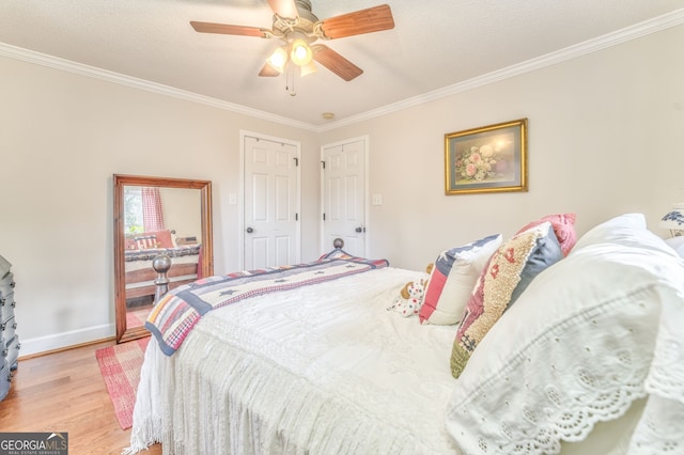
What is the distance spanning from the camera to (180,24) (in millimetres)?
2041

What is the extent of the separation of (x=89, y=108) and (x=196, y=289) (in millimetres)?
2271

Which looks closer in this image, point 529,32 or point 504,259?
point 504,259

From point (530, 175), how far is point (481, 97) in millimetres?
885

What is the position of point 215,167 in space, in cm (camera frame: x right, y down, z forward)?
(-144, -69, 345)

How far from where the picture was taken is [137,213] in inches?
114

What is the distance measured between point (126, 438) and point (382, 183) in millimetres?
3129

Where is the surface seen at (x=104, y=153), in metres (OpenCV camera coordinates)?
(-2.16, -0.67, 2.76)

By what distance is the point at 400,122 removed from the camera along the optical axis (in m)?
3.52

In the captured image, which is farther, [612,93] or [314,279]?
[612,93]

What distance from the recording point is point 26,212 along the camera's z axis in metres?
2.43

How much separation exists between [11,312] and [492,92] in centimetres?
416

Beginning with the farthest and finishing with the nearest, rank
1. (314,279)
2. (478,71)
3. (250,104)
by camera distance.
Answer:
1. (250,104)
2. (478,71)
3. (314,279)

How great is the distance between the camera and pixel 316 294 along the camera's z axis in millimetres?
1595

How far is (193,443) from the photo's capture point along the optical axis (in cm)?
122

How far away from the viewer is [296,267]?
7.28 feet

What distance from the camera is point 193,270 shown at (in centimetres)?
323

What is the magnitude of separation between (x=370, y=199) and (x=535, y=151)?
182 cm

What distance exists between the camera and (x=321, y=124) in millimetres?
4277

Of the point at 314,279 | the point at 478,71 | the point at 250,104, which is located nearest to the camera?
the point at 314,279

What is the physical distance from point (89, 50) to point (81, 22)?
42 cm

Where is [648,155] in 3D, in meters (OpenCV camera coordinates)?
(2.13, -0.50, 2.11)

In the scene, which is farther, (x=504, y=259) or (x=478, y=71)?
(x=478, y=71)
